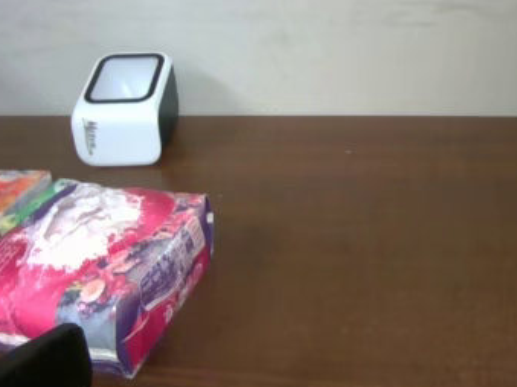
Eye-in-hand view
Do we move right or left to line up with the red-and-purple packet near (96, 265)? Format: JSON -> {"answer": "left"}
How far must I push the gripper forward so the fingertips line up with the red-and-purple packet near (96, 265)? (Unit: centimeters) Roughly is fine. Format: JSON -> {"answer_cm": 17}
